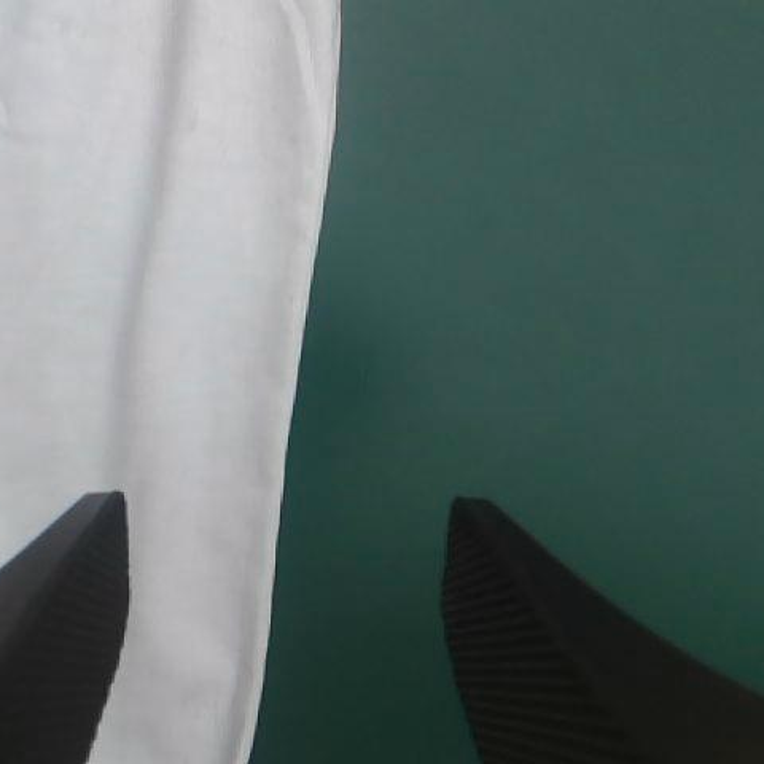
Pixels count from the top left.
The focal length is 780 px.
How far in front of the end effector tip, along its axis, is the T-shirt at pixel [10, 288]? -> 139 millimetres in the pointing direction.
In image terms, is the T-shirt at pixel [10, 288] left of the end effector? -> Yes
